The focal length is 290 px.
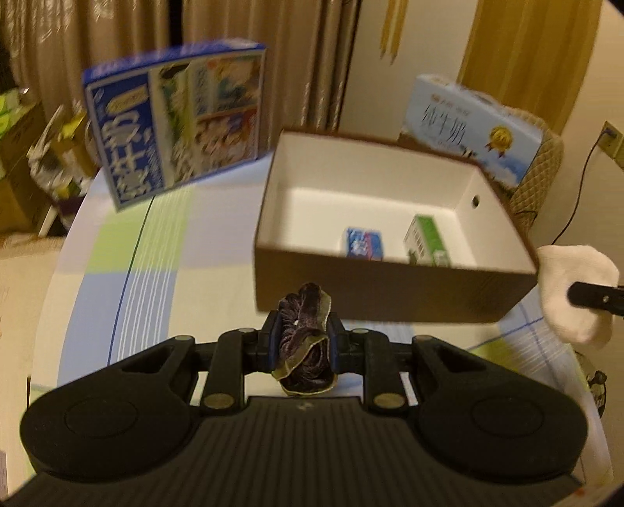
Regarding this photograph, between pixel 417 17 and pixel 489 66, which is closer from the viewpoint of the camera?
pixel 489 66

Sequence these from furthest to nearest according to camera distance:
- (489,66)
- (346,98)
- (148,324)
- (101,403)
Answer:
(346,98), (489,66), (148,324), (101,403)

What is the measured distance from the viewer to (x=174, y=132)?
15.22 inches

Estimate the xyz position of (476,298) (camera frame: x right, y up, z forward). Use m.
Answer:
(0.201, -0.060, 0.297)

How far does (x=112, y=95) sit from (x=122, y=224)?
20.1 cm

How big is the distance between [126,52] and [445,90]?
1.34 meters

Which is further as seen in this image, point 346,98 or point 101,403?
point 346,98

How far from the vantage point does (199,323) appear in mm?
313

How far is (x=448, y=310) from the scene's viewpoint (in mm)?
315

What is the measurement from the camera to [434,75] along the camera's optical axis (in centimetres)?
49.7

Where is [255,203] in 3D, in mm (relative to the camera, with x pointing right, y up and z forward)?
(-80, 72, 459)

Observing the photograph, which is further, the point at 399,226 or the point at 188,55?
the point at 399,226

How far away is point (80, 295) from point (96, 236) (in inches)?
4.30

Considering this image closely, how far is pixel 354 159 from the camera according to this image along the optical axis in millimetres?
443

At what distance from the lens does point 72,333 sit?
0.27 meters

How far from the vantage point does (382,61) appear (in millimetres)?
859

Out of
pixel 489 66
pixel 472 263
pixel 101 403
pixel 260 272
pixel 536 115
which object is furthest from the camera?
pixel 536 115

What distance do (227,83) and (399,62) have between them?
0.65 m

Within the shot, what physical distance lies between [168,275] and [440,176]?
454mm

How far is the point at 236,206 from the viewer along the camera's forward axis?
449mm

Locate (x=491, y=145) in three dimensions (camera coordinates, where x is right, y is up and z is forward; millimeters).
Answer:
(343, 189, 435)

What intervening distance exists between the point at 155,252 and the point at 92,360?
17.4 cm

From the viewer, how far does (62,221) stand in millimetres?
795
